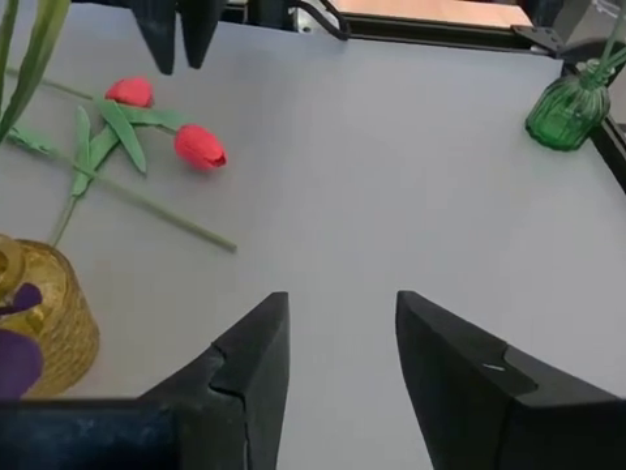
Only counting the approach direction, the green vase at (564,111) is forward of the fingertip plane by 348 mm.
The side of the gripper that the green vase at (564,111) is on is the right.
